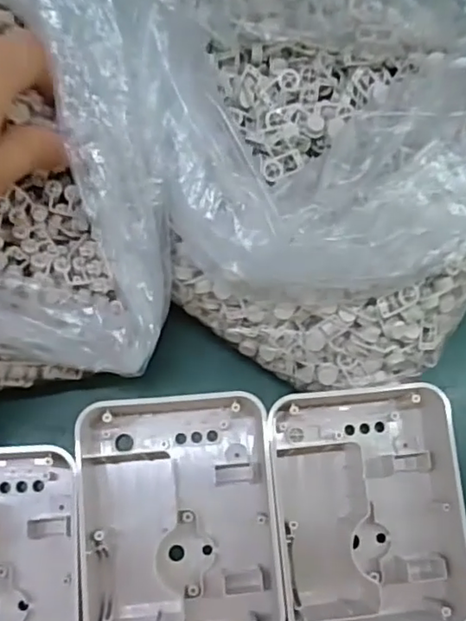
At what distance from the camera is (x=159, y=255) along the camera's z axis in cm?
29.1

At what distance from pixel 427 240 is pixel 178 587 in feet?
0.743

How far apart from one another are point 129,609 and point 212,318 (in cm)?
16.3

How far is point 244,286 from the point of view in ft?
0.960

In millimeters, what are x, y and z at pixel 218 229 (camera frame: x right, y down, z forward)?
(-6, -33, 265)

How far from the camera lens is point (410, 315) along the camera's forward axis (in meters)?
0.312

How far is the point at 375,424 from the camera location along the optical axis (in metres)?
0.340

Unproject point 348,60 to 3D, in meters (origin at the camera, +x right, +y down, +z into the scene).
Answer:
(0.067, -0.139, 0.358)

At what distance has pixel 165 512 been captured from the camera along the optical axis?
1.061ft

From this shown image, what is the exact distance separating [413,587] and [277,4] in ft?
1.101

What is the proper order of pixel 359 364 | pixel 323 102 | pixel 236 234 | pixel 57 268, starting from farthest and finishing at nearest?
pixel 323 102 > pixel 359 364 > pixel 57 268 > pixel 236 234

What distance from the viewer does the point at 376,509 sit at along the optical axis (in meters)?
0.332

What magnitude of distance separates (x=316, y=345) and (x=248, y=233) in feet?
0.261

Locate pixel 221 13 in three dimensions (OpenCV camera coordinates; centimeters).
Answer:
(-0.5, -15.6, 34.3)

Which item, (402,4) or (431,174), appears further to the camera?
(402,4)

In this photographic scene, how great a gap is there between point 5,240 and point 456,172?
0.740 ft

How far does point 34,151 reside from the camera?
0.268 m

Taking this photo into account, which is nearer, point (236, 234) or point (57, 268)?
point (236, 234)

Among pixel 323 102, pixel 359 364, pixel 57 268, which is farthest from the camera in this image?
pixel 323 102

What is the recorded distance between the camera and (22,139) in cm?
26.1

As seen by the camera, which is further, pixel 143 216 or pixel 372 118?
pixel 372 118

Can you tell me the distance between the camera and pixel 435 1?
36.0 cm

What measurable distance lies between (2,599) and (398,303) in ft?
0.868
